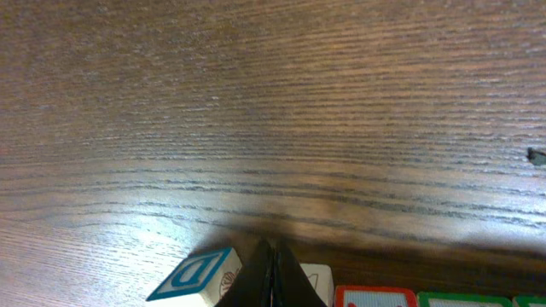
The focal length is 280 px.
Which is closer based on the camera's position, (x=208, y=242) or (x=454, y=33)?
(x=454, y=33)

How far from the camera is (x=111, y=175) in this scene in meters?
0.135

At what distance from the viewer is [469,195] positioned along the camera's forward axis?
0.093m

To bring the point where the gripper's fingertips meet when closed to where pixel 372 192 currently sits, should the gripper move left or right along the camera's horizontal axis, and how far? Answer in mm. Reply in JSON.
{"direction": "right", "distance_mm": 38}

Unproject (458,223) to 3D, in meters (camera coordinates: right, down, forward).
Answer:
(0.066, 0.025, 0.096)

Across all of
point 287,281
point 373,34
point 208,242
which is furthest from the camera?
point 208,242

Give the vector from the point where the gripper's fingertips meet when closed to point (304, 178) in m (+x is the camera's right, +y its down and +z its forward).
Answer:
(0.013, -0.025, 0.013)

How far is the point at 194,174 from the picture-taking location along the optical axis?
0.121 meters

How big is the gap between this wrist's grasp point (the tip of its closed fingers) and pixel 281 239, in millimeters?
23

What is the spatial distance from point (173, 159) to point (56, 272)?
0.121 m

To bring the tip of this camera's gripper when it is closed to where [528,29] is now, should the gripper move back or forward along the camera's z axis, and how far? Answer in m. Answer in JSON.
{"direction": "back", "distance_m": 0.017}

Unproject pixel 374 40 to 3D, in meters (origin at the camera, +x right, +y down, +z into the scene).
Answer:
(0.034, -0.036, 0.089)

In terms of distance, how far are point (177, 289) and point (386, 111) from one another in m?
0.101

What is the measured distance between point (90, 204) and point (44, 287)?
0.084m

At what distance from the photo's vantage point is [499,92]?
0.083m

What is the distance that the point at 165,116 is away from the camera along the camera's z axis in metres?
0.118

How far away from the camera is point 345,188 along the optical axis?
104mm

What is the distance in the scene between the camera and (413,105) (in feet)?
0.297

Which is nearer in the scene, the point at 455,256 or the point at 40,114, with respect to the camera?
the point at 455,256

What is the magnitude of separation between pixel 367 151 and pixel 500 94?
0.138 feet

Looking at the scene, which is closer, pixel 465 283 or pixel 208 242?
pixel 465 283

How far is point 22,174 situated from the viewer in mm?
153

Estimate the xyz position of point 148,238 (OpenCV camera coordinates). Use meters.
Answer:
(-0.062, 0.043, 0.139)

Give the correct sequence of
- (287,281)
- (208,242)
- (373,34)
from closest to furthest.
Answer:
(287,281)
(373,34)
(208,242)

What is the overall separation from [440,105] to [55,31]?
0.522 ft

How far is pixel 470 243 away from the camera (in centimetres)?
9.6

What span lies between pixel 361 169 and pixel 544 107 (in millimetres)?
55
